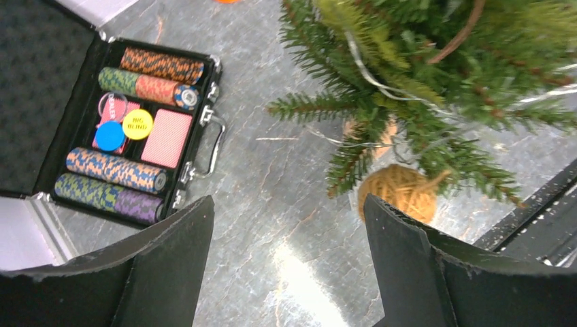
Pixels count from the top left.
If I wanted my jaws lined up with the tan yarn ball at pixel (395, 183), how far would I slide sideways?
right: 7.1 cm
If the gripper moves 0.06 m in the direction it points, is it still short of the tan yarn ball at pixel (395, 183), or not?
no
